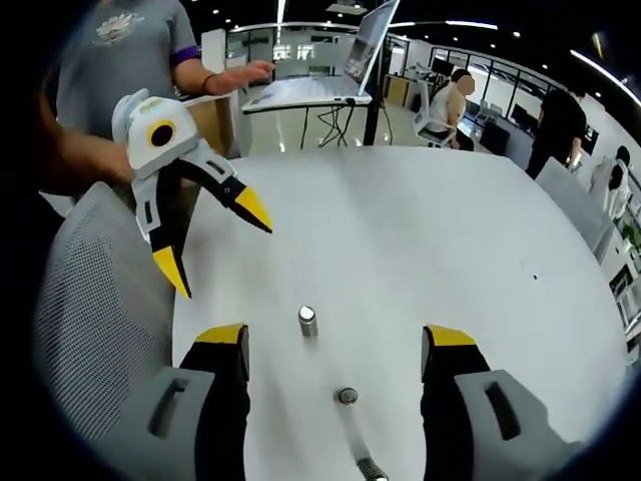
**What depth does the camera see the spot at pixel (405, 141) at in millimeters? Digits only.**
2669

**Who's closer to the camera, the spot at pixel (168, 311) or the spot at pixel (361, 88)?**
spot at pixel (168, 311)

**how far away is the spot at pixel (457, 344) from the spot at pixel (405, 141)
In millimeters, please. Digits only.**
3117

**Which of these is closer to the viewer: the spot at pixel (457, 344) or the spot at pixel (174, 357)?**
spot at pixel (457, 344)

**Report the depth value at the spot at pixel (489, 118). In millimeters, please. Digits only.**
2881

**Estimate how far the spot at pixel (265, 412) lies from the spot at pixel (489, 118) in the physical scene. In millimeters, please. Digits only.**
5014

